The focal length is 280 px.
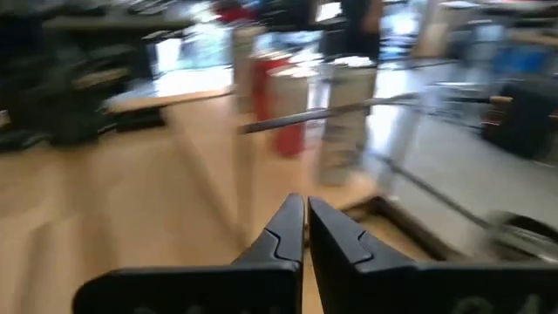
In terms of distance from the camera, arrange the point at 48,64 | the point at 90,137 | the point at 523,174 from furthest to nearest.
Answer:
the point at 523,174, the point at 90,137, the point at 48,64

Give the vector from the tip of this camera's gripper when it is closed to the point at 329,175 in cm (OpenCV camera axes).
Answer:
(4.6, 0.4, 25.3)

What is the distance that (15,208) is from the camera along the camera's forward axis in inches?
14.93

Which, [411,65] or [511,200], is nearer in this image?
[511,200]

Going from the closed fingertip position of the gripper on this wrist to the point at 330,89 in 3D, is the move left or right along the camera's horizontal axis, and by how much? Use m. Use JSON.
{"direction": "right", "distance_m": 0.040}

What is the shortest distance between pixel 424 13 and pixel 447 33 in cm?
42.8

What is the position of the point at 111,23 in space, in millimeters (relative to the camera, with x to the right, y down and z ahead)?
(-489, -377, 788)

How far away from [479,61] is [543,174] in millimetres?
1494

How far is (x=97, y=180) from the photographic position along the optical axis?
0.44 meters

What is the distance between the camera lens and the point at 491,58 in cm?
285.7

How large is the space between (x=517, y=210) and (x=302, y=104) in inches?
77.02

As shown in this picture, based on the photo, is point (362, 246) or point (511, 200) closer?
point (362, 246)

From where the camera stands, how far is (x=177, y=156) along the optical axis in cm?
50.5

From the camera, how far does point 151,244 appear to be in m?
0.34

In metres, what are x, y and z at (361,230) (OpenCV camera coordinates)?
(0.020, 0.019, 0.073)

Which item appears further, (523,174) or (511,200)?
(523,174)

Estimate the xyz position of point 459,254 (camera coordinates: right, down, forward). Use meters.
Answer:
(0.202, 0.111, 0.326)

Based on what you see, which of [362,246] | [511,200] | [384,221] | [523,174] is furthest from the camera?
[523,174]

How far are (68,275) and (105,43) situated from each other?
0.73 m

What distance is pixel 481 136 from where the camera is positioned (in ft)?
8.24

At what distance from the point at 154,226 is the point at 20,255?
141 mm

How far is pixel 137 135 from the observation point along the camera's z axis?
1.847 feet

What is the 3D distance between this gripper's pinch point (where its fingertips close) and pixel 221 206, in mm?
247

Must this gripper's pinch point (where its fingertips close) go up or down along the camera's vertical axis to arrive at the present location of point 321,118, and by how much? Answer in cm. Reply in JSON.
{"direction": "up", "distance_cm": 5.3}

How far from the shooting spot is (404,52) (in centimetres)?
401.2

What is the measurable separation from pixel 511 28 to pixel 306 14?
6.580 ft

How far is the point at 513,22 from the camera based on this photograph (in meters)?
2.62
